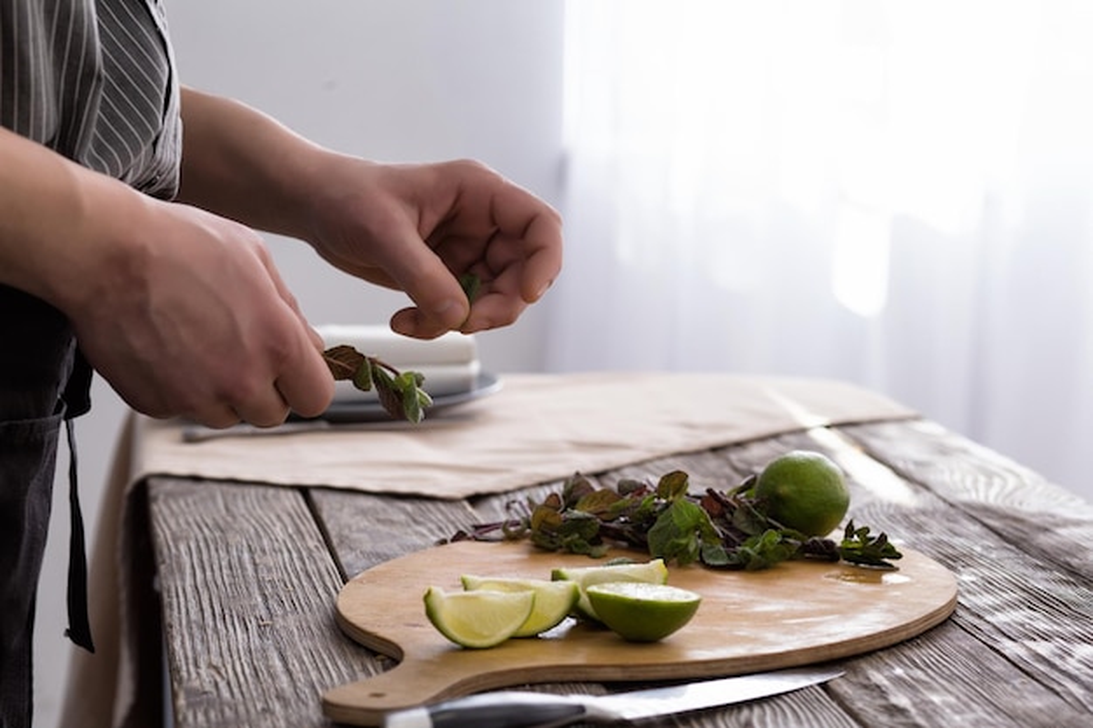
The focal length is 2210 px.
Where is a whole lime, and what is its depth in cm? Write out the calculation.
Pixel: (804, 493)
Opposite edges: (760, 473), (845, 512)
Size in pixels = √((845 - 760)² + (512 - 473)²) = 94 px
Physical size ≈ 5.3 cm
Distance = focal length × physical size / size in pixels = 2210 × 5.3 / 94 = 124.6 cm
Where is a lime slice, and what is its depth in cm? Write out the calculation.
Pixel: (543, 599)
Opposite edges: (461, 578), (571, 610)
Size in pixels = √((571 - 461)² + (610 - 578)²) = 115 px
Physical size ≈ 5.6 cm
Distance = focal length × physical size / size in pixels = 2210 × 5.6 / 115 = 107.6 cm
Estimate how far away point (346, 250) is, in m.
1.255
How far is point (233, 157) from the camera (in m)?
1.279
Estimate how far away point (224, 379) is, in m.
0.998
